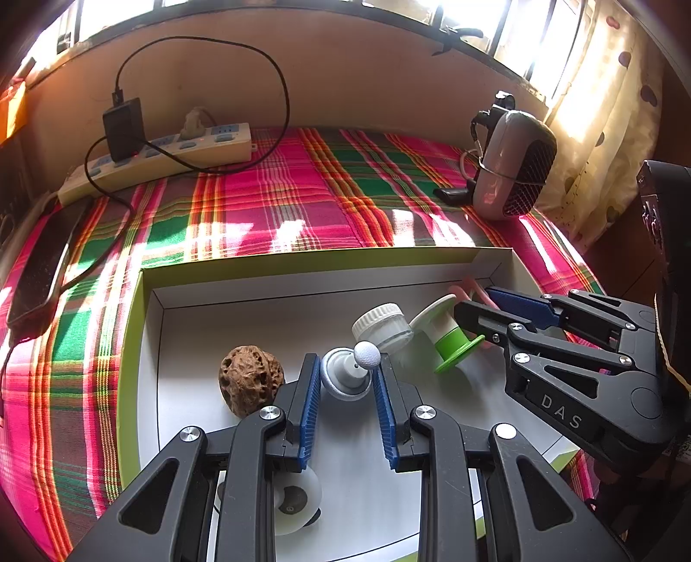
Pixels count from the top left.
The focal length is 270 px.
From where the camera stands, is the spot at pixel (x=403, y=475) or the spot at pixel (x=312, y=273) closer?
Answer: The spot at pixel (x=403, y=475)
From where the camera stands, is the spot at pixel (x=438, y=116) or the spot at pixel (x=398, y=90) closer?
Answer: The spot at pixel (x=398, y=90)
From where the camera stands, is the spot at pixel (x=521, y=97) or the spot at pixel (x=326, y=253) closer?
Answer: The spot at pixel (x=326, y=253)
